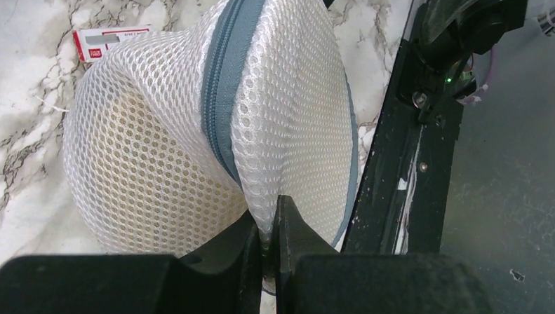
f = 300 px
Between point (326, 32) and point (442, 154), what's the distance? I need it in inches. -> 12.7 inches
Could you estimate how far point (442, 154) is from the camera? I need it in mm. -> 411 millimeters
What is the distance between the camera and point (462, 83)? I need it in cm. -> 45.6 centimeters
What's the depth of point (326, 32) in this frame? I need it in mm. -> 168 millimeters
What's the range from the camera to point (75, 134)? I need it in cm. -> 14.6 centimeters
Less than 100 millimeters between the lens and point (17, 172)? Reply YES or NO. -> NO
